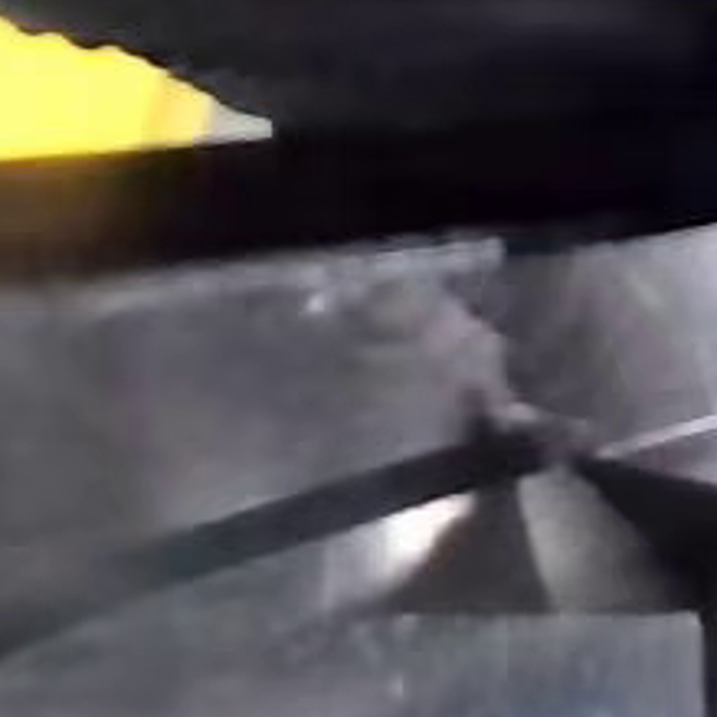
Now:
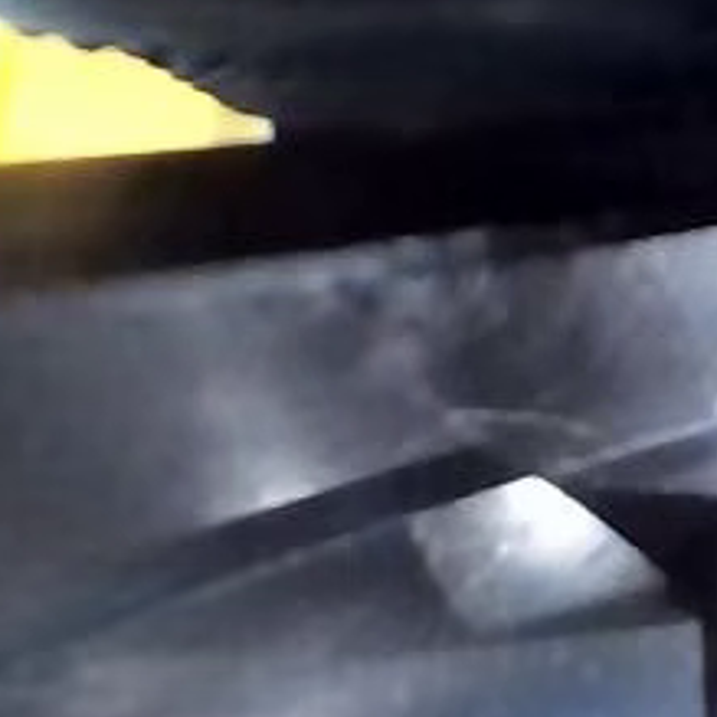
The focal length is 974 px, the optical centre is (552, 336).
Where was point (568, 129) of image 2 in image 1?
on the gripper
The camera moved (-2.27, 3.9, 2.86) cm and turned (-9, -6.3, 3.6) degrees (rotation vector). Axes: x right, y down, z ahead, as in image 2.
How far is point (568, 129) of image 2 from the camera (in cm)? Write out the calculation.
In image 1: it moves with the camera, so can't triangulate
Depth ~ 6.9 cm
